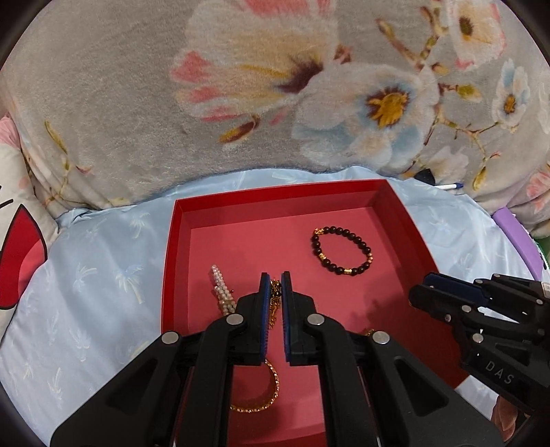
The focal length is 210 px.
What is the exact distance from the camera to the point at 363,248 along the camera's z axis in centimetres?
22.1

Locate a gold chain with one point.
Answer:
(274, 303)

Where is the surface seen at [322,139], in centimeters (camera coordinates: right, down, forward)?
(6.4, -11.3, 26.6)

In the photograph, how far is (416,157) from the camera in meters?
0.299

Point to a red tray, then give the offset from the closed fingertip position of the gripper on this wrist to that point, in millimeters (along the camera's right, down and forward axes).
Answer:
(395, 229), offset (140, -27, 87)

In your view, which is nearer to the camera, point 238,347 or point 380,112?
point 238,347

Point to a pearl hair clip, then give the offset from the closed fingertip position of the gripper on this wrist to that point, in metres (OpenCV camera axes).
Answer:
(222,289), offset (-0.047, 0.024, 0.048)

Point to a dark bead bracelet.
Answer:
(342, 251)

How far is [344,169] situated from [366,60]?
0.572 feet

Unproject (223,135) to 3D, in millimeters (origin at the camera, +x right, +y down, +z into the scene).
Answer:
(-65, -110, 244)

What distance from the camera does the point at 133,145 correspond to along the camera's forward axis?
0.735ft

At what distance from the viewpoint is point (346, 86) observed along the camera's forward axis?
19.9cm

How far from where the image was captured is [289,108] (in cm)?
22.3

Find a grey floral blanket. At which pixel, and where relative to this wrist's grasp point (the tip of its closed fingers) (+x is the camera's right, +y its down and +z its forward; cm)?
(275,86), offset (0.1, -18.5, 6.7)

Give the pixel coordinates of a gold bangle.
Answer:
(265, 395)

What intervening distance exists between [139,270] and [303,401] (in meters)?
0.218

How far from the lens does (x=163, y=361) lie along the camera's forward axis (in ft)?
0.170

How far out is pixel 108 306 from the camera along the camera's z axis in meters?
0.169

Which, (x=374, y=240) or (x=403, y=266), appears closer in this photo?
(x=403, y=266)

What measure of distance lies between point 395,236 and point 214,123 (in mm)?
253

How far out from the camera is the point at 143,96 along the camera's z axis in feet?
0.571

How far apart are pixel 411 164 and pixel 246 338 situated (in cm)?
38.8
